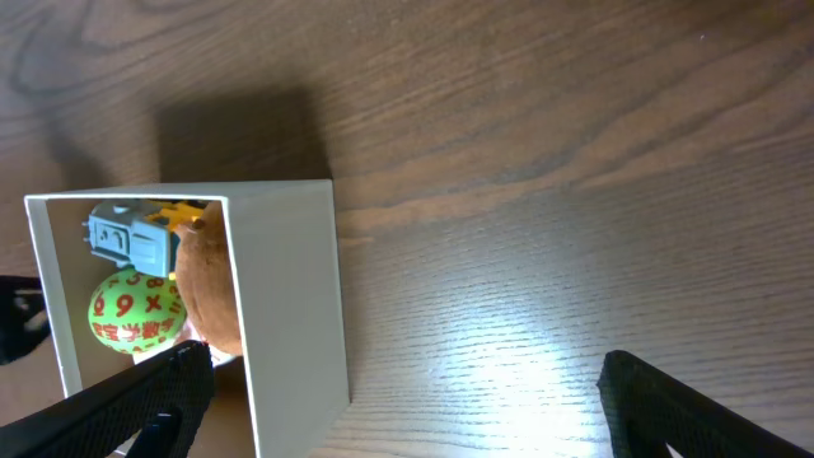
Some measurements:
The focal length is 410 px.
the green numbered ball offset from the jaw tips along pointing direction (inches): 7
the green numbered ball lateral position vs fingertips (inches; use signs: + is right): -7
